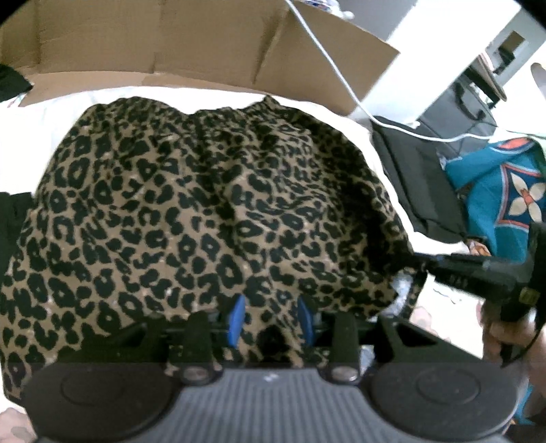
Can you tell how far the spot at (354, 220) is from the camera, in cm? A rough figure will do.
32 cm
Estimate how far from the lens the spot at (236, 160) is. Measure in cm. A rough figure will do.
27 cm
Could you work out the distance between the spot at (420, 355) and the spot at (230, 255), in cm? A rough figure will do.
20 cm
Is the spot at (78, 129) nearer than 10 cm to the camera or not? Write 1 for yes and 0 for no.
0
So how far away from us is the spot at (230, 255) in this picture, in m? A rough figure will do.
0.24 m
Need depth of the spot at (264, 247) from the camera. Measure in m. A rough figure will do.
0.26 m
